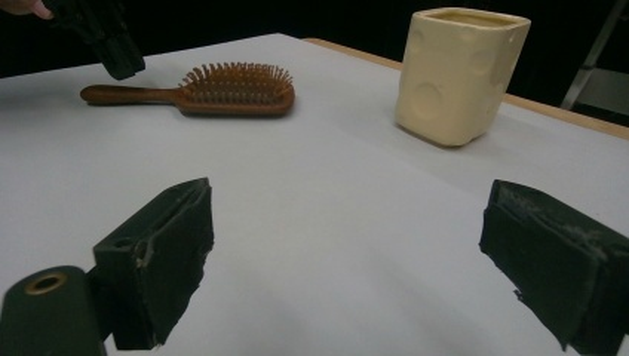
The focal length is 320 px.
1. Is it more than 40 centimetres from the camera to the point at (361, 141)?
no
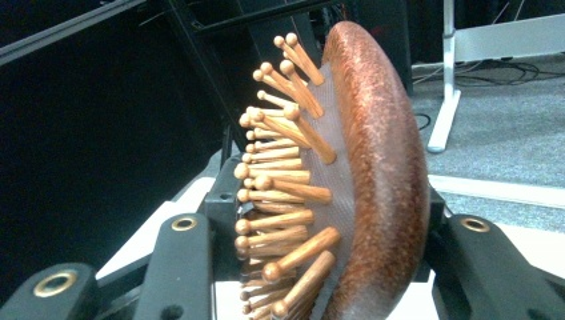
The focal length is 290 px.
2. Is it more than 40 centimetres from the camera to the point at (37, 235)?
yes
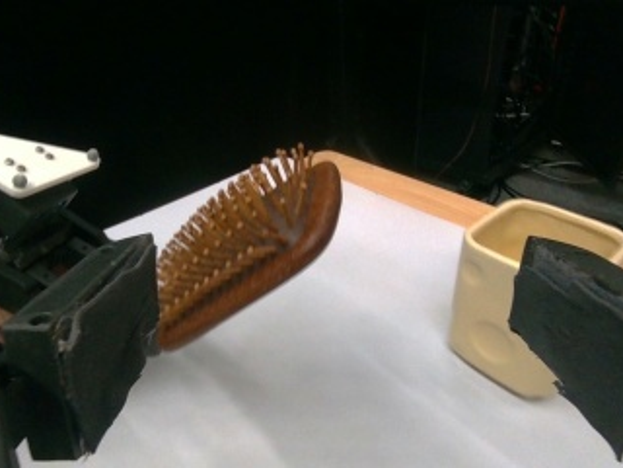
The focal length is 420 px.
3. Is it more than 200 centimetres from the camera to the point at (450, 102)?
no
